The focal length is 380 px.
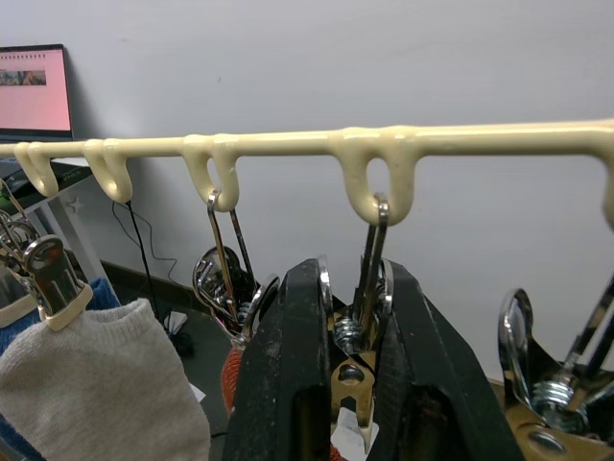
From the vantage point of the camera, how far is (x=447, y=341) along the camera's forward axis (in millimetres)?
70

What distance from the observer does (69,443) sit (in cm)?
16.4

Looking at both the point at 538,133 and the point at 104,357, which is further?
the point at 104,357

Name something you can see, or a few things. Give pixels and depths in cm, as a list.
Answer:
- metal clip (360, 374): 9.1 cm

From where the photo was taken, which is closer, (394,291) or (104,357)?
(394,291)

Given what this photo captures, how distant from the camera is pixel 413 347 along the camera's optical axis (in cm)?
6.7

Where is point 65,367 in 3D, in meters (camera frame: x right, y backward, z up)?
(-0.102, -0.157, -0.059)

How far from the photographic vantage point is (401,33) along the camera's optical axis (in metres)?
0.617

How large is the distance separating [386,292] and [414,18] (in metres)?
0.646

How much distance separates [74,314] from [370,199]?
0.137 meters

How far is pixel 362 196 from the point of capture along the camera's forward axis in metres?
0.079

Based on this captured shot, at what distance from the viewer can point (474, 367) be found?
0.065m

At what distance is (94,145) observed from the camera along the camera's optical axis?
0.347 feet

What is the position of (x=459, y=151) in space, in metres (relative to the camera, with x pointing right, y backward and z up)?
(0.028, -0.070, 0.015)

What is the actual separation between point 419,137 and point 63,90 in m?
1.120

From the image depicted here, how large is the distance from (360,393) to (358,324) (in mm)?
19

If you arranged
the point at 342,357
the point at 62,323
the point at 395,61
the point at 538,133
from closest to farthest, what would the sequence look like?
the point at 538,133 → the point at 342,357 → the point at 62,323 → the point at 395,61

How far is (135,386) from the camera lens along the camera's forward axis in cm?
18.5
